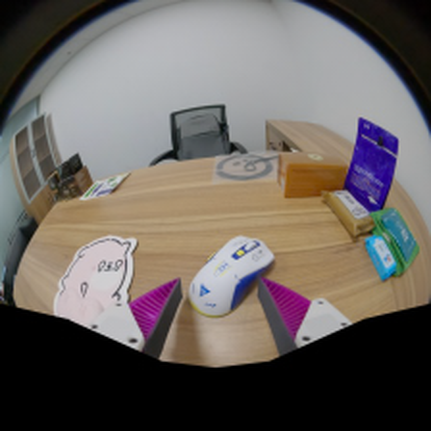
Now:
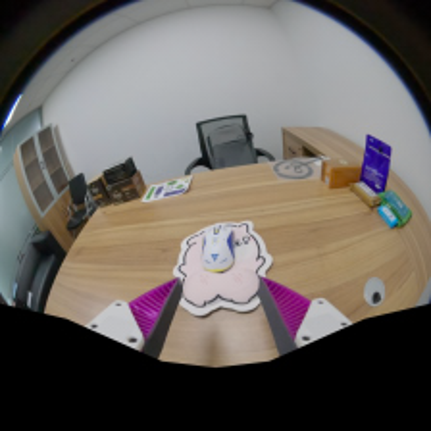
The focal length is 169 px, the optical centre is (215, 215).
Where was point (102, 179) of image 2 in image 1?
[58, 175]
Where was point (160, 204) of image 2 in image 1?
[92, 203]
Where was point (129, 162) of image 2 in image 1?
[75, 158]
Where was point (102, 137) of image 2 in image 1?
[85, 127]
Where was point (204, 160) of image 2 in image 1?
[175, 153]
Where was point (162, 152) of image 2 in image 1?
[138, 144]
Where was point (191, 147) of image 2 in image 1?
[166, 139]
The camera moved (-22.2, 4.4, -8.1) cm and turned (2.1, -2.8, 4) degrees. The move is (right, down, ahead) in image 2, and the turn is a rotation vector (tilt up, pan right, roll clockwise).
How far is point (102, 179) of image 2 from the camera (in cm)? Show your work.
In image 1: (58, 175)
Lens distortion: too large to triangulate
Depth ≈ 64.9 cm
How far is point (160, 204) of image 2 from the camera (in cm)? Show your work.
In image 1: (92, 203)
Lens distortion: too large to triangulate
Depth ≈ 59.1 cm
